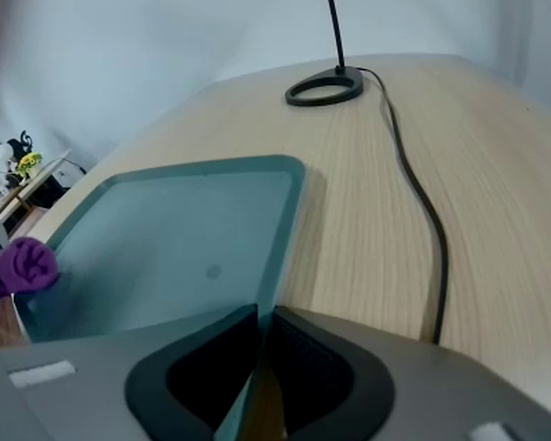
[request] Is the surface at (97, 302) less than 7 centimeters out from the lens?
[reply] no
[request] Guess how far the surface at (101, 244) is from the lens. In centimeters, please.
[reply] Roughly 18.5 centimeters from the viewpoint.
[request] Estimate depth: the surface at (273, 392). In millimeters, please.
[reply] It's 99 millimeters away.
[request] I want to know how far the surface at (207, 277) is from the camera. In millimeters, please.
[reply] 140 millimeters.
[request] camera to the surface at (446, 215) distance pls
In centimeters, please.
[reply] About 12.0 centimeters.
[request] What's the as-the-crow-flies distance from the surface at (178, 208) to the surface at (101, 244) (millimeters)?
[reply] Approximately 101 millimeters.
